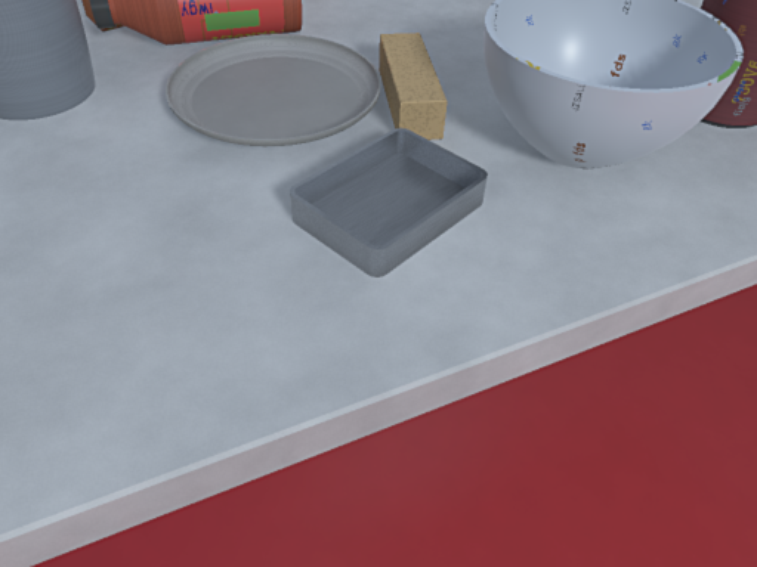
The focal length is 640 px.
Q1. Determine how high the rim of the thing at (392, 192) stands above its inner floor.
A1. 18 mm

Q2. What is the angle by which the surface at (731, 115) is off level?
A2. 90 degrees

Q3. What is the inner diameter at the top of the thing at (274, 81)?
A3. 150 mm

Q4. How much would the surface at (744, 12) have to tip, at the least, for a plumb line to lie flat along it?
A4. 0 degrees

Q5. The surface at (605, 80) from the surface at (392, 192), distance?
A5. 188 mm

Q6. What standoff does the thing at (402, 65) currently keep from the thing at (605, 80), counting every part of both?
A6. 30 mm

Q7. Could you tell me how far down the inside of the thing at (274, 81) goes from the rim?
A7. 12 mm

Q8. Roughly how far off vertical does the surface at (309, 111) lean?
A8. 90 degrees

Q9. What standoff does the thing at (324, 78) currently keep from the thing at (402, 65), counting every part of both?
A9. 5 mm

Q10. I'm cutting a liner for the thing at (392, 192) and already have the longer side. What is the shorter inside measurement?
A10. 69 mm

